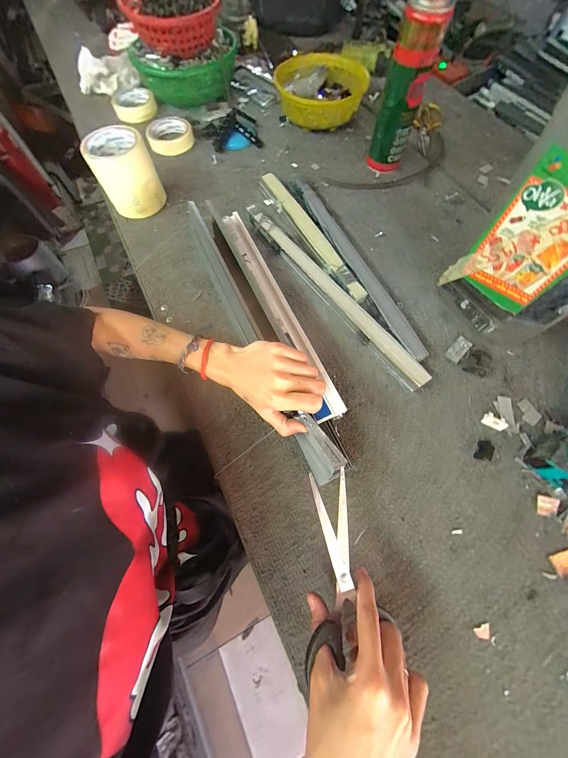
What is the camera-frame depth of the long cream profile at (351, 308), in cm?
40.9
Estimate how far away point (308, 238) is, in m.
0.447
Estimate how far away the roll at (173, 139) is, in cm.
57.0
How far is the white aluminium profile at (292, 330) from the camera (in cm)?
37.4
